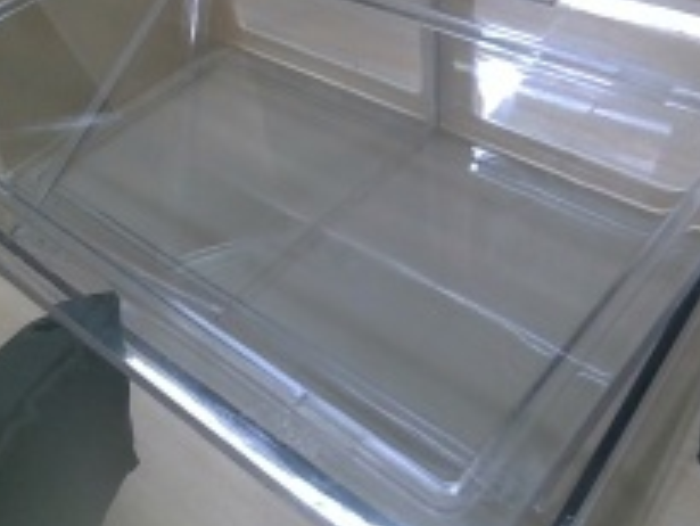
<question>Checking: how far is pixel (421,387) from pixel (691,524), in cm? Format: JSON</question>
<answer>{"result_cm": 7.9}</answer>
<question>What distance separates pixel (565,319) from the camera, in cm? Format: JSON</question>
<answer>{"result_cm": 22.4}</answer>
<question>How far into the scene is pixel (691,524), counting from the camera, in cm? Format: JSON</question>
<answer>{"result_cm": 18.2}</answer>
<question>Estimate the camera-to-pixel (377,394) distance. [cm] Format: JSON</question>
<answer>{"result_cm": 21.7}</answer>
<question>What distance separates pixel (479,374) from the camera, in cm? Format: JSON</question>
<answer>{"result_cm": 21.8}</answer>
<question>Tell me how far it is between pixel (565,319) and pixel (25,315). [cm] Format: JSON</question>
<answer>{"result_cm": 18.2}</answer>
